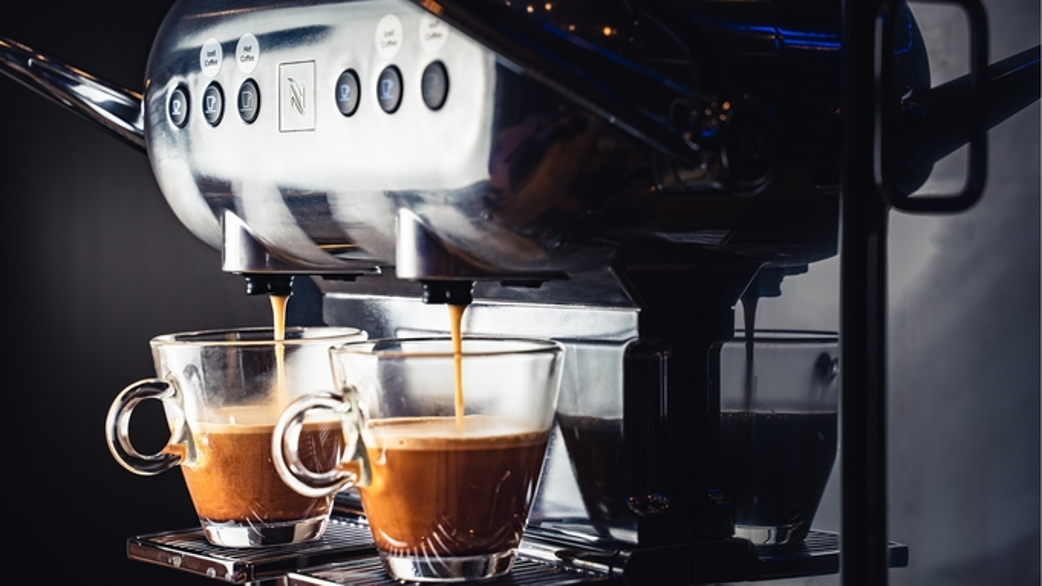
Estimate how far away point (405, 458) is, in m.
0.867
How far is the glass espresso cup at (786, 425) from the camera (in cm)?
92.7
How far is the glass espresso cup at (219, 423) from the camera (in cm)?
94.4
